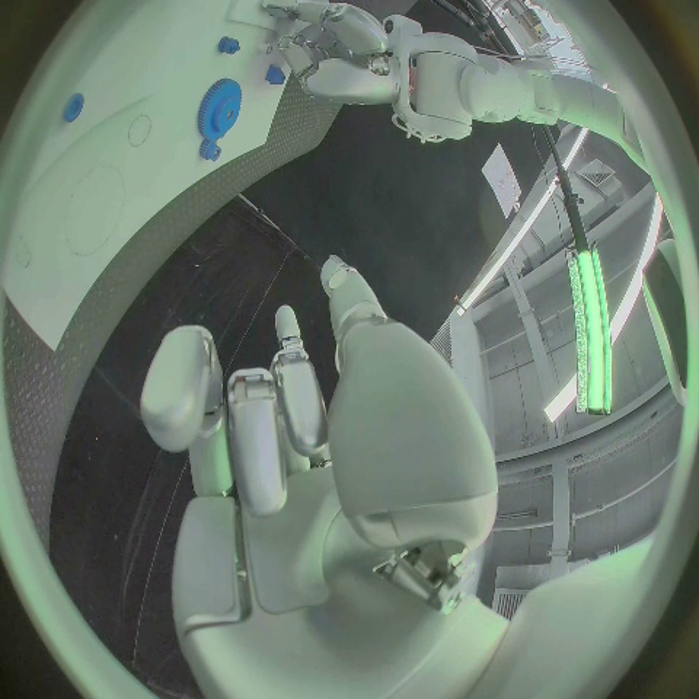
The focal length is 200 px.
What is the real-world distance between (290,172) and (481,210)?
1.02 metres

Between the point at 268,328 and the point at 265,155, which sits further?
the point at 268,328

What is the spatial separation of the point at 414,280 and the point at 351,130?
0.70m

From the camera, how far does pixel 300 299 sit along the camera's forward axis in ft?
2.81

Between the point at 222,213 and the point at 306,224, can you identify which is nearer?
the point at 222,213

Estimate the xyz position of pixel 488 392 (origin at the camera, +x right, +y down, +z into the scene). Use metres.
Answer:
(2.091, 0.501, 2.346)

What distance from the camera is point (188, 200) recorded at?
186mm

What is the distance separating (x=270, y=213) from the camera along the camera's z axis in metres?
0.82

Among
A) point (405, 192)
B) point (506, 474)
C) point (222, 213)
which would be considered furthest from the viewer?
point (506, 474)

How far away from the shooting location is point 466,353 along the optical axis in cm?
220.3

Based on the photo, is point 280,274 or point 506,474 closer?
point 280,274

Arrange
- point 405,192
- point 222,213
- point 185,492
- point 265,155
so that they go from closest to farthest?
point 265,155 < point 185,492 < point 222,213 < point 405,192

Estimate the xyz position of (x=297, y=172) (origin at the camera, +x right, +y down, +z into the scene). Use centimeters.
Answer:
(-20.7, -65.1, 75.3)

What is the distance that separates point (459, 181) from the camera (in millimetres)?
769

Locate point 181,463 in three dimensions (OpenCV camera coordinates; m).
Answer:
(-0.549, 0.313, 0.490)

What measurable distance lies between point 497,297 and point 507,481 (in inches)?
83.48

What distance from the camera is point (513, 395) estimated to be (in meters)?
2.08

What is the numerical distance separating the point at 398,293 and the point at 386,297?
7.0 cm

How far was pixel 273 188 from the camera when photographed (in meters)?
0.77

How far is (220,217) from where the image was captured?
65.1 centimetres

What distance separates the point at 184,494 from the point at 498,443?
3174 millimetres

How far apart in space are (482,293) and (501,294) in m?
0.34

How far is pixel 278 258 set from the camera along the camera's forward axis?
82.0 centimetres
